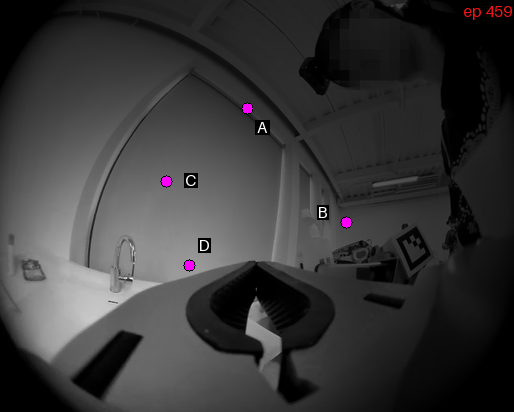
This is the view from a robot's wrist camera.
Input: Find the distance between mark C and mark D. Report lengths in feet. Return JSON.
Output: {"estimate_ft": 2.0}
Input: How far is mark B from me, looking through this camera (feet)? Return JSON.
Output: {"estimate_ft": 12.1}
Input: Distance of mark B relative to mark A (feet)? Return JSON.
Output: {"estimate_ft": 14.6}
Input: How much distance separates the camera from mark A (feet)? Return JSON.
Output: {"estimate_ft": 4.1}
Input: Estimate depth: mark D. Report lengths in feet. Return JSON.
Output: {"estimate_ft": 2.4}
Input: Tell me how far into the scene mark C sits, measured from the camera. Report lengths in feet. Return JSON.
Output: {"estimate_ft": 2.3}
